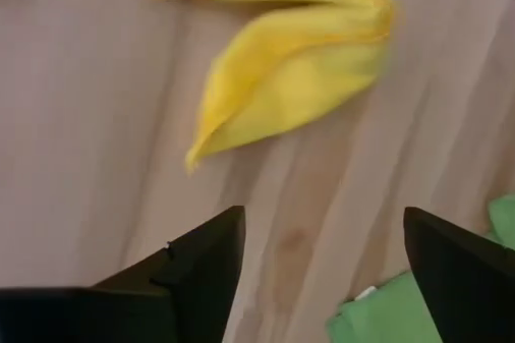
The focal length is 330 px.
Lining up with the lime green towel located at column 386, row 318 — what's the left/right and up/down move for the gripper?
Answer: right 2.8 in, then down 6.9 in
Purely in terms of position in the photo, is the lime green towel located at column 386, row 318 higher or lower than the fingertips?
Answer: lower
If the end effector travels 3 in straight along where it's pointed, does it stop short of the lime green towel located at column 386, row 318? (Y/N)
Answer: Y
